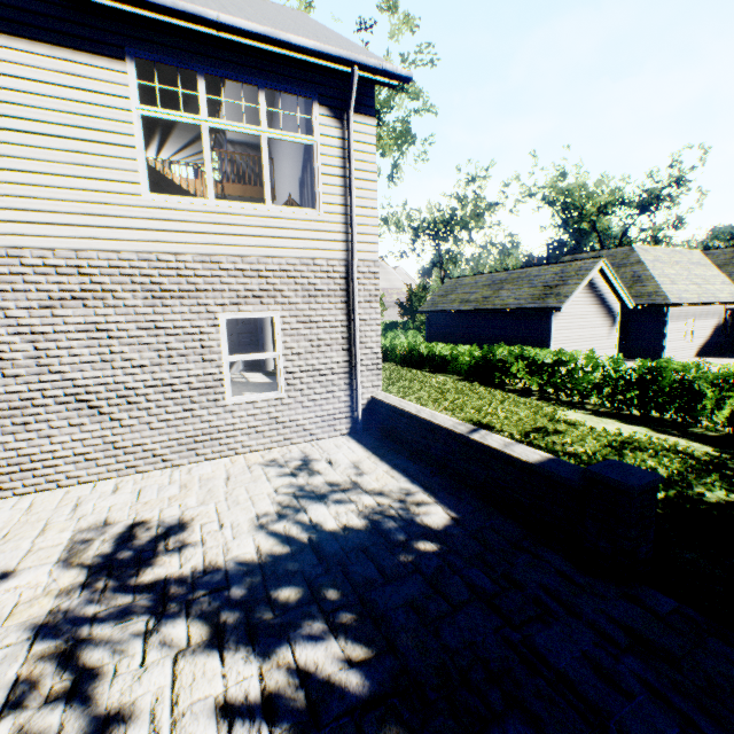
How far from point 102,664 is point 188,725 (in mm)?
939

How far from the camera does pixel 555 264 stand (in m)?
19.5

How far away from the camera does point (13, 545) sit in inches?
165

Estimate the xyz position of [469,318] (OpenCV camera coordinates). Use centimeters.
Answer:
(621, -295, 2220)

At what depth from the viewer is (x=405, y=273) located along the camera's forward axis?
7819 centimetres

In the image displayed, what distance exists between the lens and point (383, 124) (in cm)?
2264

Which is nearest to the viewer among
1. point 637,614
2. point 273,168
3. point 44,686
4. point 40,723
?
point 40,723

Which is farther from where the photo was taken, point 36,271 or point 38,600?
point 36,271

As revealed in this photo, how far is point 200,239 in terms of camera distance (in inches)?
236

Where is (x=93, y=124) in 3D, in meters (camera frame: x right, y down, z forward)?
(-3.89, -3.45, 5.22)

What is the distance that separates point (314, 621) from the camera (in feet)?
9.96

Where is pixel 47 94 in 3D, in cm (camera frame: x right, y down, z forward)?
(-433, -369, 498)

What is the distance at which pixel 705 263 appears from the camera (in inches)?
1163

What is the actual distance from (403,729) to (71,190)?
710 cm

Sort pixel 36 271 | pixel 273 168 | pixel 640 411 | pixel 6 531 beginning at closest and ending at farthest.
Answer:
pixel 6 531
pixel 36 271
pixel 640 411
pixel 273 168

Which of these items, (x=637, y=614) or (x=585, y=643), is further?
(x=637, y=614)

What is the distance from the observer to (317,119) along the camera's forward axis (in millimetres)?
6562

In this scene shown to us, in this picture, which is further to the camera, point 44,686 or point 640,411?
point 640,411

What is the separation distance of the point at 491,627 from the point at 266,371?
14774 millimetres

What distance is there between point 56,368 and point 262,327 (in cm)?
1110

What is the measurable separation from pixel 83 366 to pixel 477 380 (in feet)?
50.3

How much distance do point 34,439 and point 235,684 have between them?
16.3 feet

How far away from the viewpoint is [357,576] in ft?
11.6
